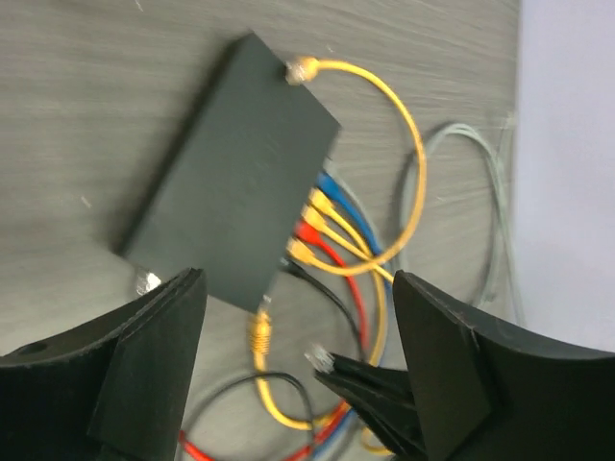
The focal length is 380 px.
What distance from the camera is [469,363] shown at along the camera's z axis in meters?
0.082

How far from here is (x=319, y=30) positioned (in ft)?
0.988

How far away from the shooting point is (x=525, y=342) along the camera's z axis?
7.6 cm

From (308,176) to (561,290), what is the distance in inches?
22.53

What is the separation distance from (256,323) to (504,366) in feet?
0.744

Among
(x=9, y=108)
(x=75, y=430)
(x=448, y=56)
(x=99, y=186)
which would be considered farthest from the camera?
(x=448, y=56)

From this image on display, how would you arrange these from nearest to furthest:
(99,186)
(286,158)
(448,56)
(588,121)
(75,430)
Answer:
(75,430) < (99,186) < (286,158) < (448,56) < (588,121)

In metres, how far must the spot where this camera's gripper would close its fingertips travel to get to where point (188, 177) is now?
0.104

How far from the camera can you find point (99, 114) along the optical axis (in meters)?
0.202

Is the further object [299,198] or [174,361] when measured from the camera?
[299,198]

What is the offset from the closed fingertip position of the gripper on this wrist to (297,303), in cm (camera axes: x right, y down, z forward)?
(-0.6, 4.0, 16.5)

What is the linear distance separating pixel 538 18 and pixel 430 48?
31.3 cm

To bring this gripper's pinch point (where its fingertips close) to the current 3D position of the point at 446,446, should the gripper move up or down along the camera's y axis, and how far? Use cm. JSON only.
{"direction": "down", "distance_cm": 3.7}

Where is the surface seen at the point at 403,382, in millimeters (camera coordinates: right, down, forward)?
(60, 95, 238)

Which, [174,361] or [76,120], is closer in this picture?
[174,361]

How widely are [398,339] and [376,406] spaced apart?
19.8cm

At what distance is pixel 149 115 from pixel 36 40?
0.060 metres

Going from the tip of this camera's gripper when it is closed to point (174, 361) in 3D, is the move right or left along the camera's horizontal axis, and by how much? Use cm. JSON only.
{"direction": "left", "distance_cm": 3.7}

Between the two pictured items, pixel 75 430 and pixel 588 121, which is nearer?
pixel 75 430

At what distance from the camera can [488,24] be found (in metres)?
0.496

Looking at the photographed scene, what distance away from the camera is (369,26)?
34.0 centimetres

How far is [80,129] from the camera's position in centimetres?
19.7

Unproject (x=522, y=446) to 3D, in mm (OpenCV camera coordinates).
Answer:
(38, 38, 67)

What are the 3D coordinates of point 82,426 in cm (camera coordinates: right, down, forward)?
(-4.0, 3.5, 6.7)

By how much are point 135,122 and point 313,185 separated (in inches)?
4.95

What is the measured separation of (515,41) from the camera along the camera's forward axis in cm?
56.2

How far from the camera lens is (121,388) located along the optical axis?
0.080 m
